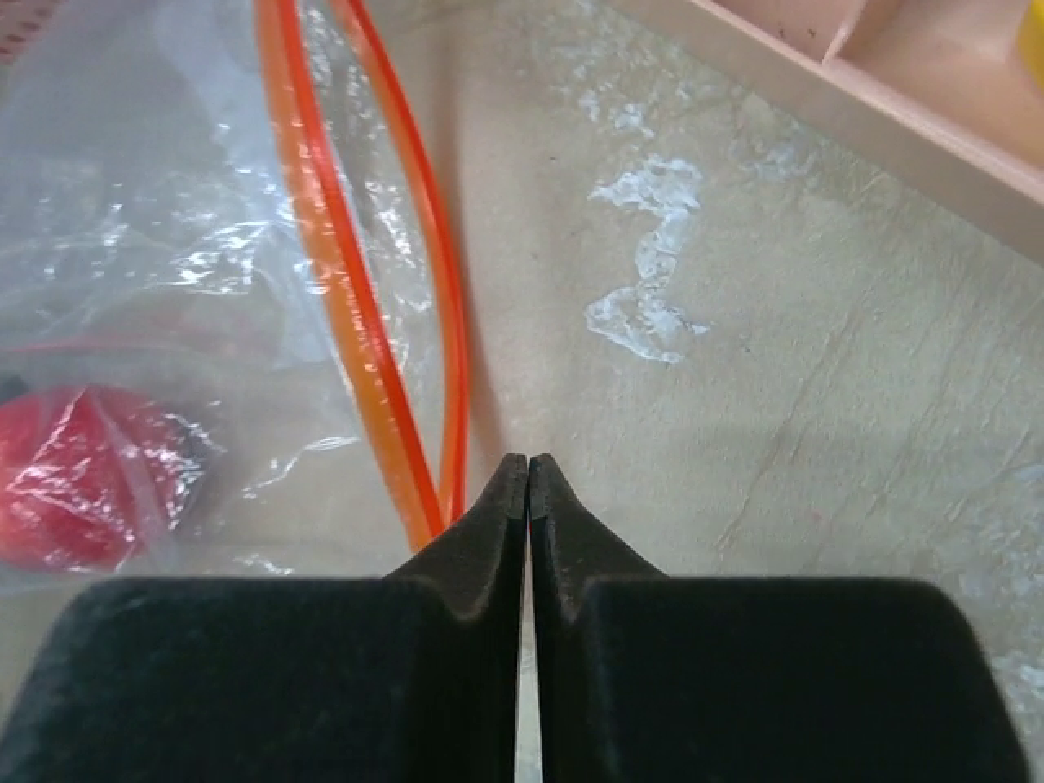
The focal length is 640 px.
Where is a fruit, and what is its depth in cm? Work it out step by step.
Pixel: (82, 473)
Edges: (101, 385), (101, 568)
Span in the image = 568 - 385 = 183 px
Actual span ≈ 7.9 cm
Depth = focal length × actual span / span in the image = 640 × 7.9 / 183 = 27.6 cm
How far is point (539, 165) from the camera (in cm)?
20.5
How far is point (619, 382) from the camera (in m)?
0.196
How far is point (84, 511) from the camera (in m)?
0.253
